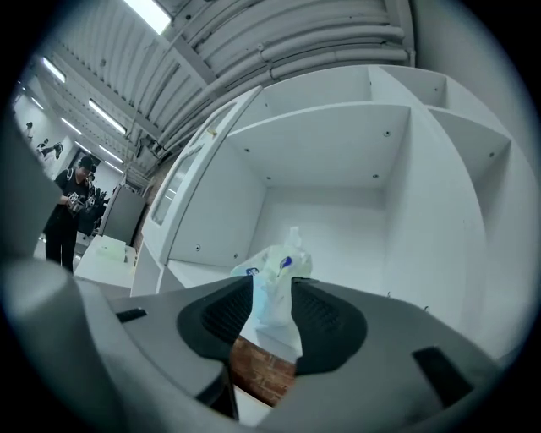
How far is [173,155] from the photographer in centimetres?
212.7

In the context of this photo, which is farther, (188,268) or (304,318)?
(188,268)

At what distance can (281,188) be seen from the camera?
0.440 meters

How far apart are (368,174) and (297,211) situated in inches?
8.65

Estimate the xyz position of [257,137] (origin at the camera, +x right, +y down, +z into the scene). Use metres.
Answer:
(-0.032, -0.179, 0.265)

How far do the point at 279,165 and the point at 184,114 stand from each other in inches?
65.49

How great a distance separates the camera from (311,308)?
0.081 m

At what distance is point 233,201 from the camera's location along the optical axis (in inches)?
13.20

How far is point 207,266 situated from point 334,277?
0.302m

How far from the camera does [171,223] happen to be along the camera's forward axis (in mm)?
204

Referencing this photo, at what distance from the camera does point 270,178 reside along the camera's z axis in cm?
41.3

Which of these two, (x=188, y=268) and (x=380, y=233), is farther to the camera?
(x=380, y=233)

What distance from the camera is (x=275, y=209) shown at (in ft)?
1.384

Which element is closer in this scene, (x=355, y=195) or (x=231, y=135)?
(x=231, y=135)

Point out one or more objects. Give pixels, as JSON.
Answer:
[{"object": "person", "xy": [69, 211]}, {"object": "pack", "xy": [275, 275]}]

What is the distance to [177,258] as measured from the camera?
212 mm

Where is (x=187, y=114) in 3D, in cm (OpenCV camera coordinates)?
(-100.7, -121.0, 112.1)

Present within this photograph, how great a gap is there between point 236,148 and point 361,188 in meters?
0.363
